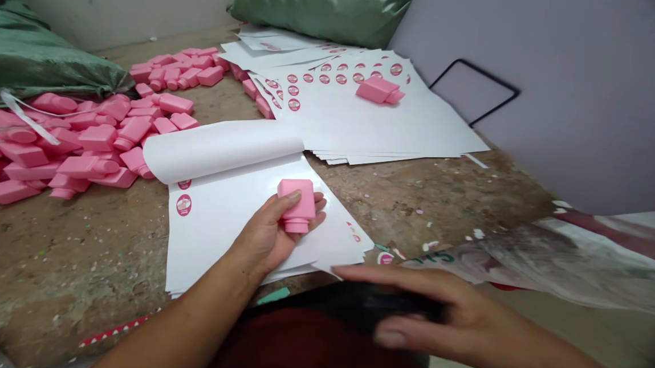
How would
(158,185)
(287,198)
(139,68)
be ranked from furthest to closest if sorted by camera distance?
1. (139,68)
2. (158,185)
3. (287,198)

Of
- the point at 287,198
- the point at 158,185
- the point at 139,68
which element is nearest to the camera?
the point at 287,198

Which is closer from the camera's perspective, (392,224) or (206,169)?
(206,169)

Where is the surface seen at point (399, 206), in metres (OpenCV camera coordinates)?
(0.098, 0.043, 0.325)

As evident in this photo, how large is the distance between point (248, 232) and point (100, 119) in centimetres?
41.7

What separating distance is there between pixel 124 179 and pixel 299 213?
31.6cm

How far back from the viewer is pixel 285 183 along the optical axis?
22.4 cm

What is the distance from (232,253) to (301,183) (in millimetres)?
133

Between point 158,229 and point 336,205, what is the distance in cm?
28.3

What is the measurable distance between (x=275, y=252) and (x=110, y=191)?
33.9 centimetres

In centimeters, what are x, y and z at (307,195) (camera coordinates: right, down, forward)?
(-2.4, 1.8, 22.8)

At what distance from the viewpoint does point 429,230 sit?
317 mm

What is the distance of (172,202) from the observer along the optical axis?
0.229 metres

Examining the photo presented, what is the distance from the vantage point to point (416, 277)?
0.579 ft

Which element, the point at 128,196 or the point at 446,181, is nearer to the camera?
the point at 128,196

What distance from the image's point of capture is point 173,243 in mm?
202

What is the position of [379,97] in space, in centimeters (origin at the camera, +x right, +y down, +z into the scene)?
(9.9, -23.4, 41.6)

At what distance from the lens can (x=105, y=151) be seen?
7.93 inches

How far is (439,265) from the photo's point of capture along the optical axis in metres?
0.714

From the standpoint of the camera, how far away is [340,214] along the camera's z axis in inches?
11.46

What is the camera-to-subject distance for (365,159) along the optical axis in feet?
1.157

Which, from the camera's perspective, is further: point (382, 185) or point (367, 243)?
point (382, 185)

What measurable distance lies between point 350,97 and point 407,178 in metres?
0.255
